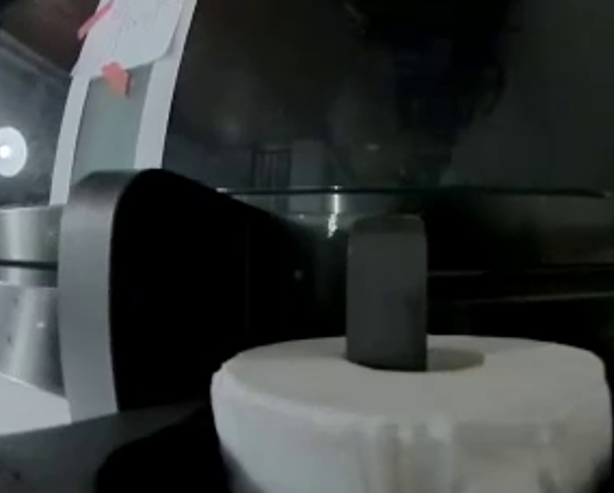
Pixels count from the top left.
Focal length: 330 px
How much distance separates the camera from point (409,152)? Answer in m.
0.339 metres

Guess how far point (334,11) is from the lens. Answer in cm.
38.7 centimetres

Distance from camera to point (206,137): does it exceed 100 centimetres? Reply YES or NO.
NO

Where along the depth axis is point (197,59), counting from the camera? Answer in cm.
45.7 centimetres

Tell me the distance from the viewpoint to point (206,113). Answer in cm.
44.2 centimetres

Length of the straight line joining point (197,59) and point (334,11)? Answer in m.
0.208 metres

